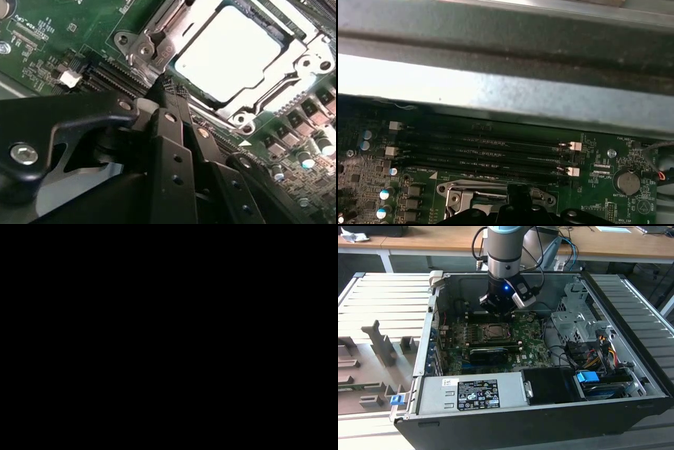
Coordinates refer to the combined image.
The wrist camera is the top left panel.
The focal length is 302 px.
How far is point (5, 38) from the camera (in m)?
0.168
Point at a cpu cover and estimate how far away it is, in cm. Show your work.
Position in the image: (228, 58)
Endpoints: (201, 89), (258, 25)
Apparent size = √((258 - 201)² + (89 - 25)²) = 86 px
Actual size ≈ 4.3 cm
Distance from the camera = focal length · actual size / apparent size = 302 · 4.3 / 86 = 15.1 cm
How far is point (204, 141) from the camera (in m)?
0.117
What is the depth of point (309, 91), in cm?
17.0
